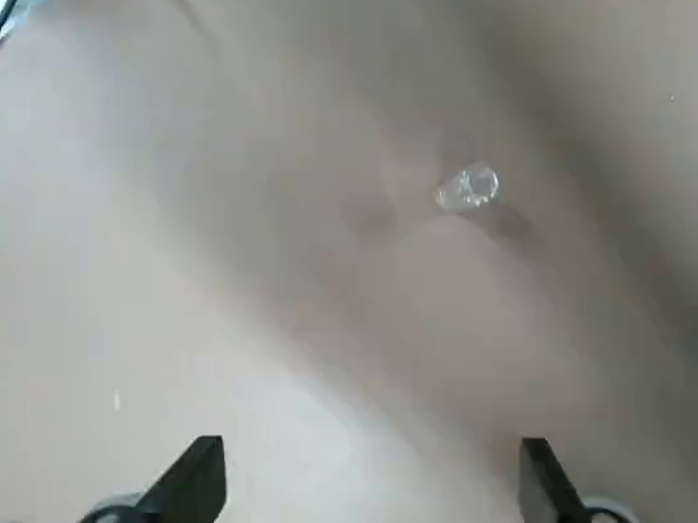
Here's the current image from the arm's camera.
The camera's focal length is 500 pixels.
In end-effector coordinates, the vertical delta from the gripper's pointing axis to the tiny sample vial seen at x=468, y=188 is 93 millimeters up.
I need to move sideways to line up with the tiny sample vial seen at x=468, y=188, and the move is 56 millimeters to the right.
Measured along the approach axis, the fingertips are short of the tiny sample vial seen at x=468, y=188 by 261 millimeters.
